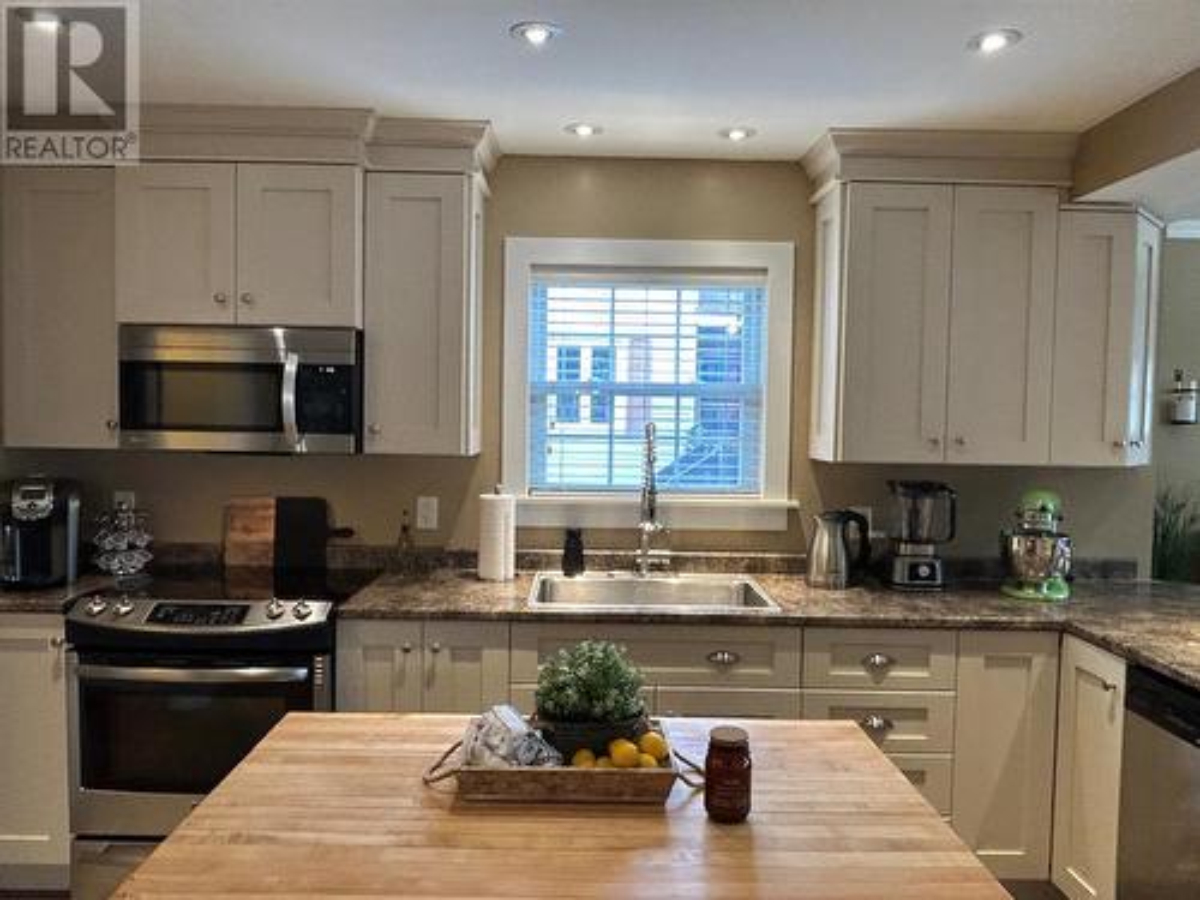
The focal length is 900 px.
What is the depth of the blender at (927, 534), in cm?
310.5
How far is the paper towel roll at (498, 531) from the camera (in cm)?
312.3
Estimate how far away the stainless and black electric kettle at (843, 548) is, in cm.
311.9
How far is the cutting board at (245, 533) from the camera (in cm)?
327.3
